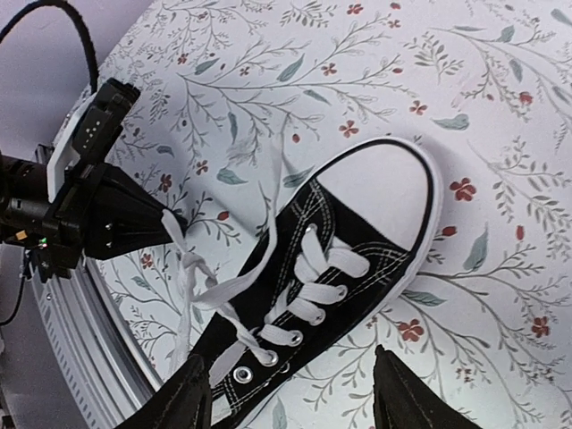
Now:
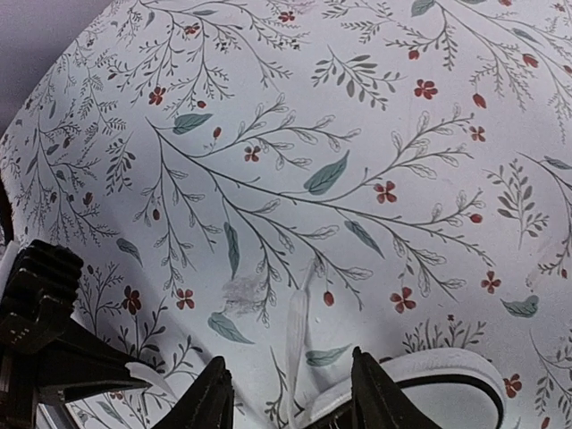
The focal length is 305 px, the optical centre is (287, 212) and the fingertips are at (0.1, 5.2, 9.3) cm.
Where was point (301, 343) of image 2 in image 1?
[279, 171]
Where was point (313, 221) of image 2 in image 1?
[283, 96]
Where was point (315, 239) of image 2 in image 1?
[285, 106]
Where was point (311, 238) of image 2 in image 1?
[282, 105]
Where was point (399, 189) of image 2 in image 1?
[338, 66]
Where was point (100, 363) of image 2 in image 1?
[143, 203]
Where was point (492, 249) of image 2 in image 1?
[415, 87]
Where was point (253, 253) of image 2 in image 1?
[246, 124]
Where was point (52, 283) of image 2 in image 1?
[119, 91]
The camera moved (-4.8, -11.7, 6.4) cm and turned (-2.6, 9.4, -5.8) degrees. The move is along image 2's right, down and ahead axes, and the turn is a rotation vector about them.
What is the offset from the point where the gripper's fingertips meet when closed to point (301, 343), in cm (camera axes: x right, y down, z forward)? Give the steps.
In image 1: (279, 171)
Lens distortion: small
With the camera's turn undone = (279, 171) rotated by (2.6, -9.4, 5.8) degrees = (233, 153)
Shift in y = 153 − 343 = -190 px
Pixels from centre = 153 − 212 = -59 px
Depth = (focal length × move down − pixels from centre × move ahead) ÷ shift = (305 × (-11.7) − (-59) × 6.4) ÷ (-190) = (-3568.5 − (-377.6)) ÷ (-190) = -3190.9 ÷ (-190) = 16.8 cm
Right of the camera ≈ 0.8 cm
Down from the camera ≈ 7.7 cm
Offset = (right, down, depth) − fingertips = (0.8, 7.7, 16.8) − (0.1, 5.2, 9.3) = (0.7, 2.5, 7.5) cm
Between the fingers? no
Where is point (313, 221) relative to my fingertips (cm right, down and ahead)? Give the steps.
In image 1: (283, 96)
Lens distortion: small
With the camera's turn undone = (283, 96) rotated by (2.6, -9.4, 5.8) degrees = (245, 76)
Shift in y = 76 − 221 = -145 px
Pixels from centre = 76 − 212 = -136 px
Depth = (focal length × move down − pixels from centre × move ahead) ÷ shift = (305 × (-11.7) − (-136) × 6.4) ÷ (-145) = (-3568.5 − (-870.4)) ÷ (-145) = -2698.1 ÷ (-145) = 18.6 cm
Right of the camera = (x − centre x) × depth ÷ focal length = (313 − 287) × 18.6 ÷ 305 = 1.6 cm
Down from the camera = (y − centre y) × depth ÷ focal length = (221 − 212) × 18.6 ÷ 305 = 0.5 cm
Offset = (right, down, depth) − fingertips = (1.6, 0.5, 18.6) − (0.1, 5.2, 9.3) = (1.5, -4.7, 9.3) cm
Between the fingers? no
